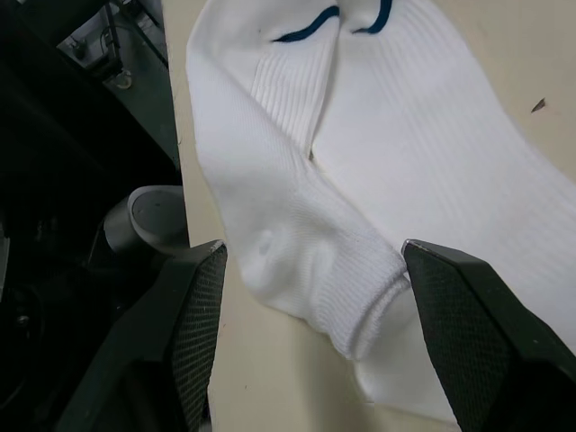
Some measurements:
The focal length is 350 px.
1. Farther one, the spot at 139,249 or the spot at 314,304?
I think the spot at 139,249.
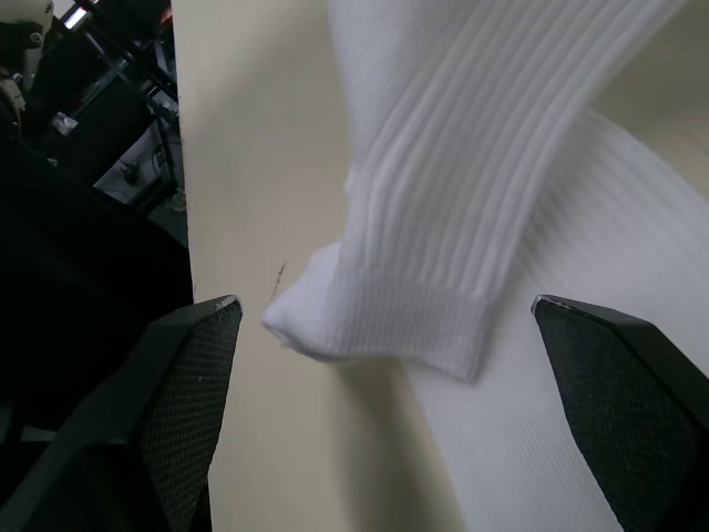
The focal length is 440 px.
2. Farther one, the spot at 530,507 or the spot at 567,175?
I think the spot at 567,175.
